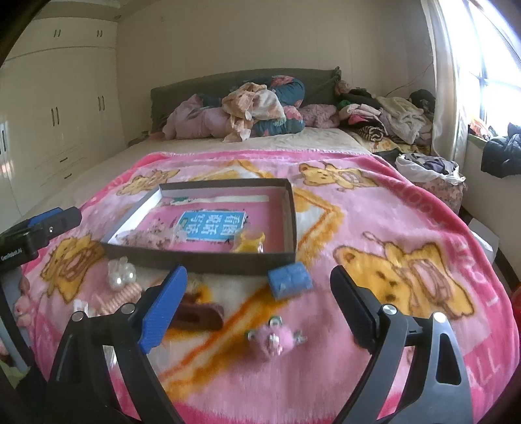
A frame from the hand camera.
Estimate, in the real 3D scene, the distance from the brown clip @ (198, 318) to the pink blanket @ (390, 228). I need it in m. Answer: Roughly 0.323 m.
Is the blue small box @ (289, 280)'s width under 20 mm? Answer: no
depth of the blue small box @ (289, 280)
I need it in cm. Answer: Maybe 20.1 cm.
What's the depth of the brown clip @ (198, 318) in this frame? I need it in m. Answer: Its depth is about 0.174 m.
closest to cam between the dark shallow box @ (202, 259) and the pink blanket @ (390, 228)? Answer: The dark shallow box is nearer the lens.
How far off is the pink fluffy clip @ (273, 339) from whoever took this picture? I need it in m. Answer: 0.142 m or so.
